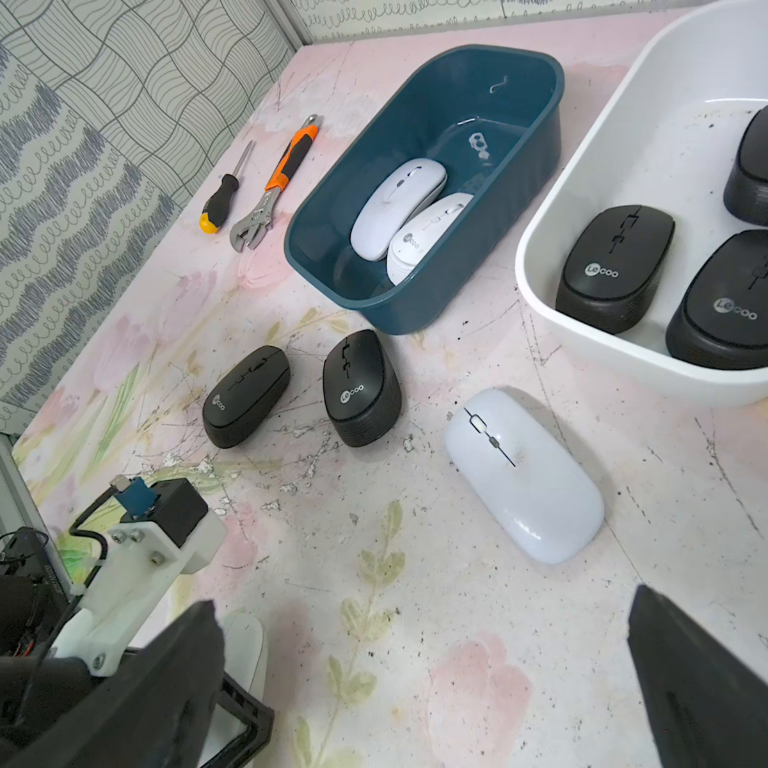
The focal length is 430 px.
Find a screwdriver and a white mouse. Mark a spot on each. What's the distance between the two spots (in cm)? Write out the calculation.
Screwdriver: pixel (217, 206), depth ≈ 55.9 cm
White mouse: pixel (413, 185), depth ≈ 39.9 cm
Offset across the image ≈ 26.1 cm
Depth offset = 55.9 - 39.9 = 16.0 cm
Straight-line distance = √(offset across the image² + depth offset²) = √(26.1² + 16.0²) = 30.6 cm
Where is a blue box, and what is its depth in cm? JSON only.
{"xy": [489, 91], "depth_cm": 39.9}
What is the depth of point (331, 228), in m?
0.41
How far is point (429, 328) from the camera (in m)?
0.36
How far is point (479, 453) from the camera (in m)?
0.27
